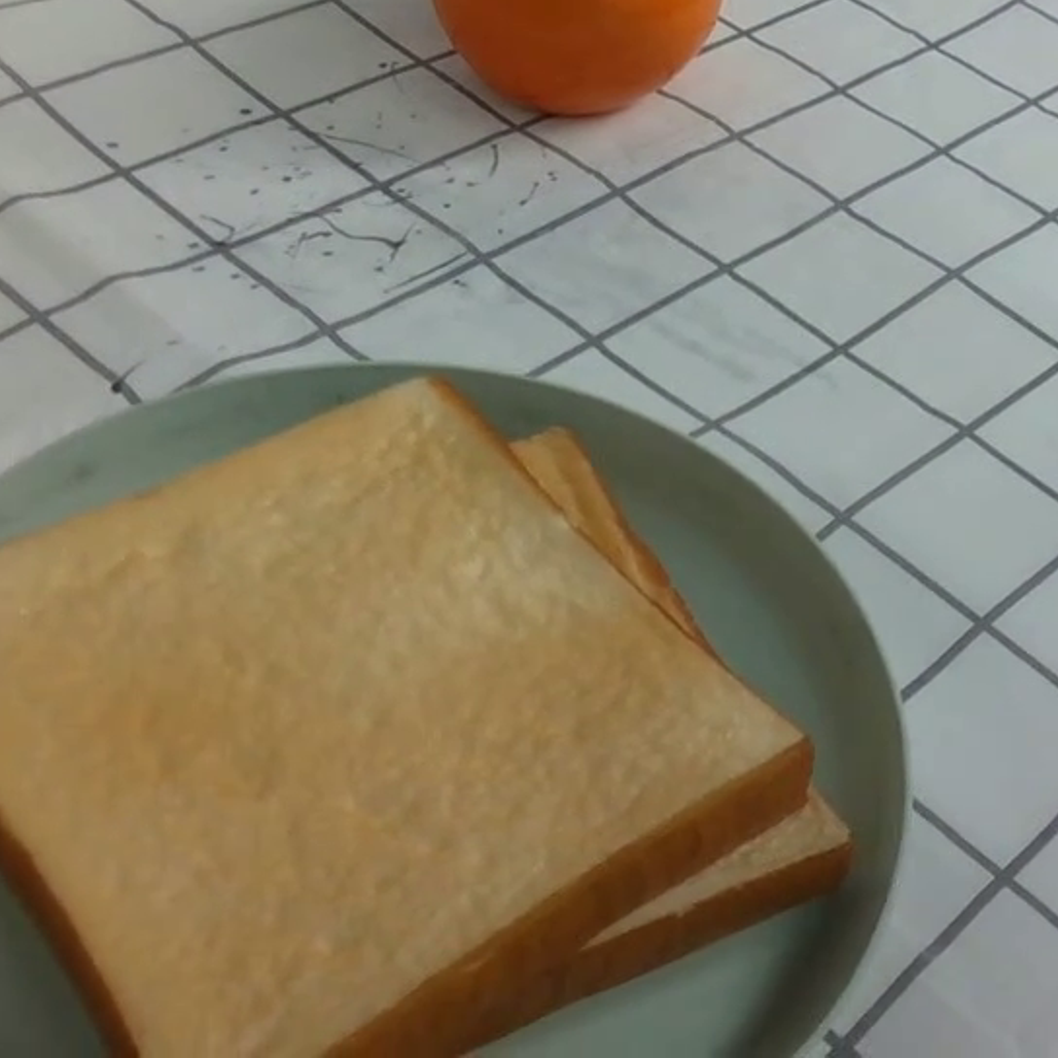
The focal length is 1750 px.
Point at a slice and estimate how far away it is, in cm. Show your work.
Location: (335, 740)
Opposite edges: (31, 912), (593, 548)
Apparent span = sqrt((593 - 31)^2 + (912 - 548)^2) = 670 px
Actual span: about 10.8 cm
Depth = focal length * actual span / apparent span = 1750 * 10.8 / 670 = 28.2 cm
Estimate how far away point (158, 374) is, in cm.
41.1
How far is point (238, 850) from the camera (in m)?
0.259
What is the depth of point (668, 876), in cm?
28.6
